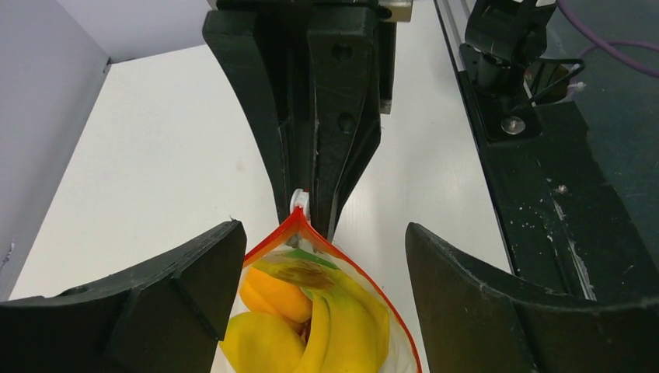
(1) Give the 3D distance separating the spot at pixel <200, 280> and the spot at pixel <594, 193>.
Solution: Approximately 46.0 cm.
(2) Give the 3D distance separating the spot at pixel <423, 128> and the spot at pixel <486, 97>.
Solution: Approximately 10.3 cm.
(3) Give the 3D distance separating the spot at pixel <221, 125> and the spot at pixel <593, 26>.
Solution: Approximately 62.1 cm.
